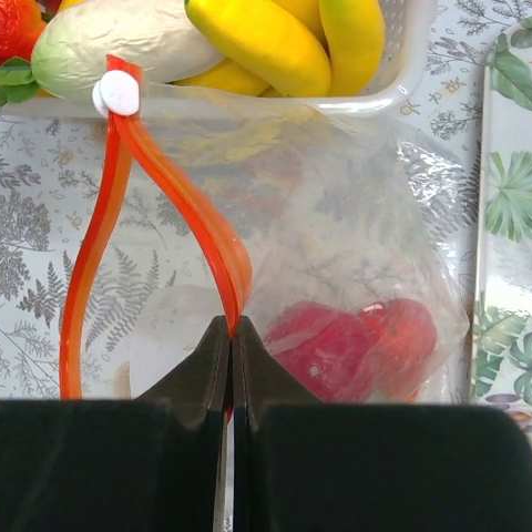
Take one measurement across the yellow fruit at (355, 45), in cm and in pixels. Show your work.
True size ≈ 3.2 cm
Endpoints: (330, 48), (385, 42)
Size in the image = √((385 - 330)² + (48 - 42)²) = 55 px
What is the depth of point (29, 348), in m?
0.40
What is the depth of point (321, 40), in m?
0.26
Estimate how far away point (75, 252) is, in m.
0.40
